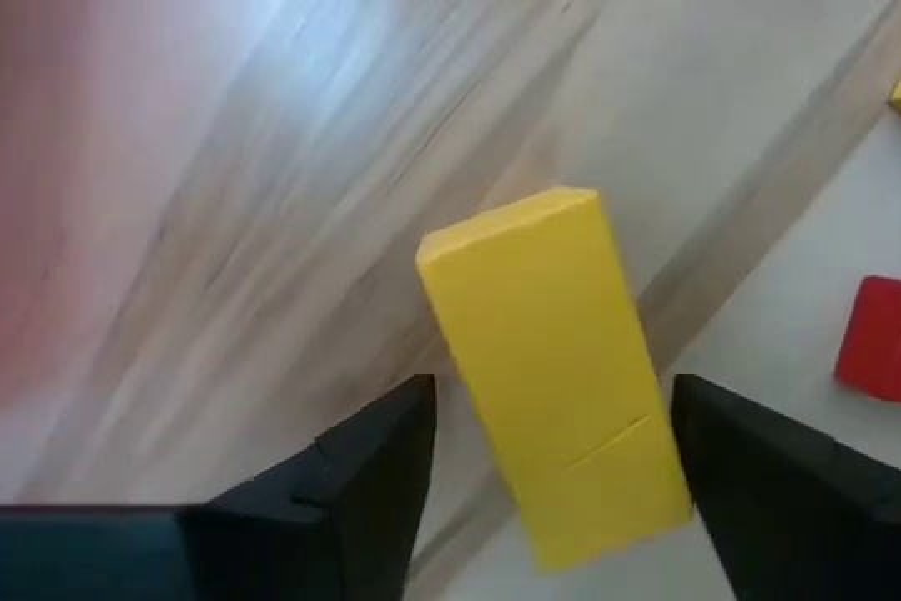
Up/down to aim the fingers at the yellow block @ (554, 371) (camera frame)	up
